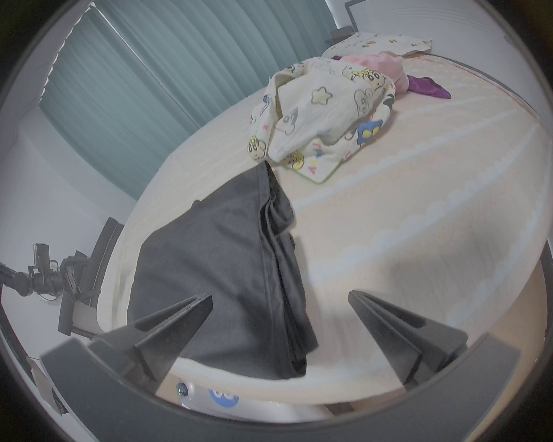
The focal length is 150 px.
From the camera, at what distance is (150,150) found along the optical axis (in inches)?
53.89

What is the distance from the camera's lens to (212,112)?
4.050 feet

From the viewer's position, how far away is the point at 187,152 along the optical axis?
0.661 m

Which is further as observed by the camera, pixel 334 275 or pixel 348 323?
pixel 334 275

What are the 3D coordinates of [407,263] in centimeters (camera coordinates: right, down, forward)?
(9.4, 3.0, 8.4)

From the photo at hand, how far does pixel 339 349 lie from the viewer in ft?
0.254

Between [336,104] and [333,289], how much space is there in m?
0.177

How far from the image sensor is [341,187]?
147mm

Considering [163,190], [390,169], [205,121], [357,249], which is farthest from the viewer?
[205,121]

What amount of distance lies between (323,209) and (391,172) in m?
0.083

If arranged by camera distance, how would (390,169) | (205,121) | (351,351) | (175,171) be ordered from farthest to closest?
(205,121)
(175,171)
(390,169)
(351,351)

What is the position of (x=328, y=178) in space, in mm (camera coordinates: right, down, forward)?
(60, -49, 162)

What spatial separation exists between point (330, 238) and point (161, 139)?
2037 millimetres

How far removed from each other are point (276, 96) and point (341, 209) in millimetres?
166

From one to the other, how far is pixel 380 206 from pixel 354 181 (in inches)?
1.58

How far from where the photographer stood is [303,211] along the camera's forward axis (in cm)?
15.3

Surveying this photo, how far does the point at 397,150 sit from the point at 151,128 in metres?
2.078

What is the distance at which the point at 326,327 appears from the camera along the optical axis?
8.9cm

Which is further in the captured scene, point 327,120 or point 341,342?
point 327,120

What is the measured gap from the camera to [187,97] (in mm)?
1052

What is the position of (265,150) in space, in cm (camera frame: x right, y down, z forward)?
(-1.3, -9.4, 18.4)

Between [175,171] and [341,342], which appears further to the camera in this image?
[175,171]

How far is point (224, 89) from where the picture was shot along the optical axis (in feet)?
3.535
